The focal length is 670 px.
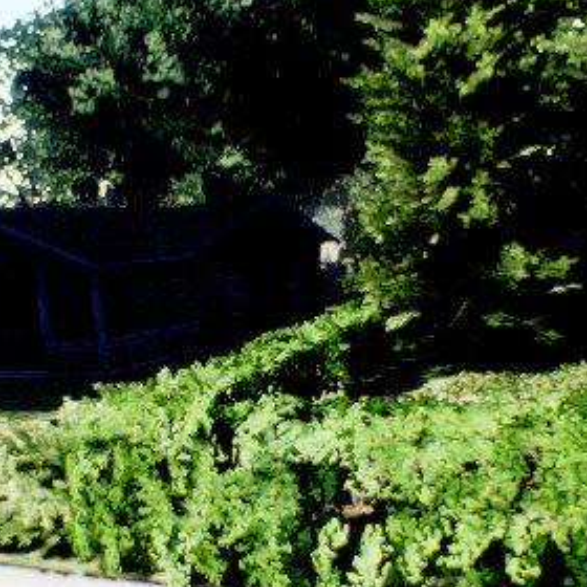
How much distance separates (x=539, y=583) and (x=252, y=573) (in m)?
2.69

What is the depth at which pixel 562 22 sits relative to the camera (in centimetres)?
3617

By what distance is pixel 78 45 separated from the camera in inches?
1499

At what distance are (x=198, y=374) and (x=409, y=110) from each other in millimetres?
9832

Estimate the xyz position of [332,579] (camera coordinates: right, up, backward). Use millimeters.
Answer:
(361, -2840, -6409)

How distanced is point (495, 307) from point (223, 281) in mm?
12448

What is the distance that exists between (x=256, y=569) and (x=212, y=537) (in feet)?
1.92

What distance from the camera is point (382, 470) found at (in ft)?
18.3

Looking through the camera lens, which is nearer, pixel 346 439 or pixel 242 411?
pixel 346 439

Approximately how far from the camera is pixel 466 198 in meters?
15.9

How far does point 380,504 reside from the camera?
656cm

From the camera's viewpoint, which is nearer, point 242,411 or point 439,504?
point 439,504

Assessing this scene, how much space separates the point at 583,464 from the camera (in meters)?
5.08

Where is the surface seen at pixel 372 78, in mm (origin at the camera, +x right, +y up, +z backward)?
(1770, 5041, -16991)

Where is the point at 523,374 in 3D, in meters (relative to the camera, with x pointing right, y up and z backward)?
(5.09, -1.91, -15.59)

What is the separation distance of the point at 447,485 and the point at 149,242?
63.9ft

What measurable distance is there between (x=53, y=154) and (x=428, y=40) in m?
32.9

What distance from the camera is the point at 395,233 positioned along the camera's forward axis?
665 inches

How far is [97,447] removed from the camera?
6550 mm

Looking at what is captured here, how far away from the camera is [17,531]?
24.3 feet
